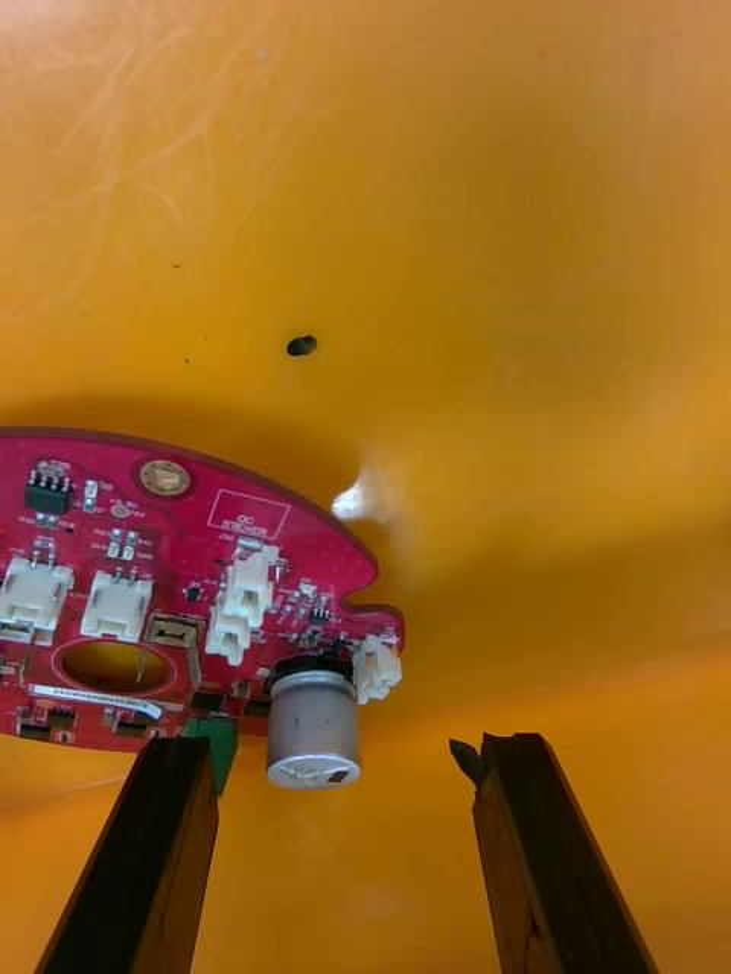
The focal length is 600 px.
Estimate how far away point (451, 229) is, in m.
0.07
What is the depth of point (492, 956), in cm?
10.3
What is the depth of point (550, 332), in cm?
8.5
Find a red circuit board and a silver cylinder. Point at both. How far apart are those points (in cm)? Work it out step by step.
Red circuit board: pixel (186, 550), depth ≈ 8.3 cm
Silver cylinder: pixel (312, 728), depth ≈ 9.6 cm
Offset across the image ≈ 3.5 cm
Depth offset = 9.6 - 8.3 = 1.3 cm
Straight-line distance = √(offset across the image² + depth offset²) = √(3.5² + 1.3²) = 3.7 cm
